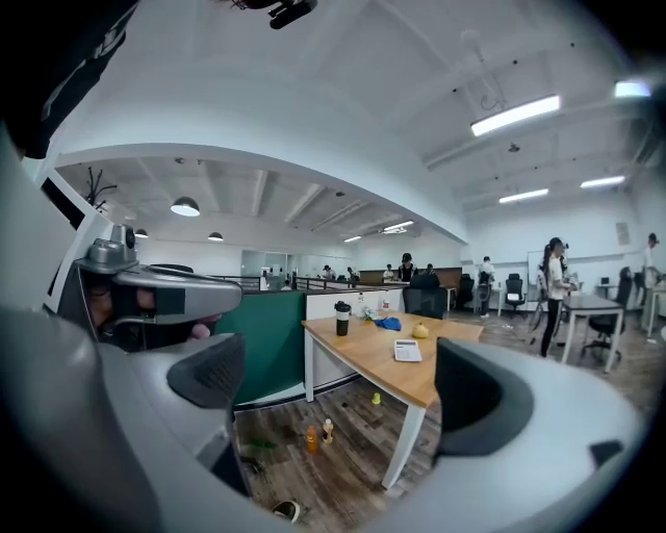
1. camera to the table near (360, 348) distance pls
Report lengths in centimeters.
about 73.0 cm
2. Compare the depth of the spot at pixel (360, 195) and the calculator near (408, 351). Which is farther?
the spot at pixel (360, 195)
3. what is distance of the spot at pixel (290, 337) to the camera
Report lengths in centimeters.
about 114.4 cm
